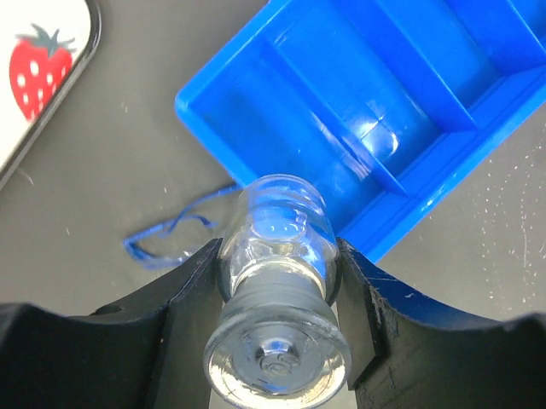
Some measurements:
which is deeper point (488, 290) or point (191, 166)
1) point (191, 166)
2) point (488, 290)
2
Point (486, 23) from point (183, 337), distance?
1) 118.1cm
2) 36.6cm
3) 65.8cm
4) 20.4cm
2
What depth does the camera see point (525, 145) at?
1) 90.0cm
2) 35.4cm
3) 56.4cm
2
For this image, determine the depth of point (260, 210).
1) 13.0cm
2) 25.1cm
1
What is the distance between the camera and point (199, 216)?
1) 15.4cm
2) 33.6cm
2
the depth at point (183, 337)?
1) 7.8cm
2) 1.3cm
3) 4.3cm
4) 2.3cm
1
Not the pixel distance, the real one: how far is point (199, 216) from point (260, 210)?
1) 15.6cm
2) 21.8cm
2
